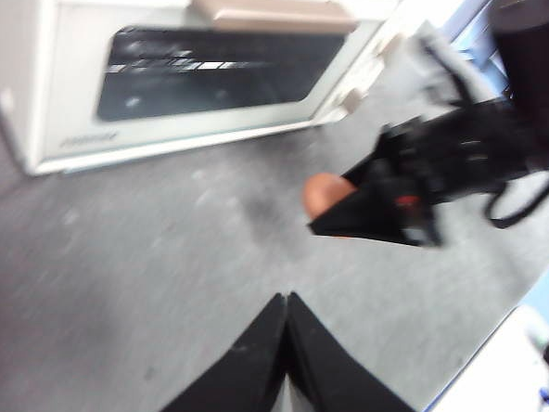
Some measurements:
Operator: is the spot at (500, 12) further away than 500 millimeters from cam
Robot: no
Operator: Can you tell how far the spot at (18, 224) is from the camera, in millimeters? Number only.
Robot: 321
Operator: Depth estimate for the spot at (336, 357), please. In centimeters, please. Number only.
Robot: 8.3
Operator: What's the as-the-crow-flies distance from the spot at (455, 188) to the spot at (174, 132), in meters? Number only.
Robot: 0.236
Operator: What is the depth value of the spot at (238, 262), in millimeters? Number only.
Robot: 391
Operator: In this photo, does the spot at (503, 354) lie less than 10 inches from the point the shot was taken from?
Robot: no
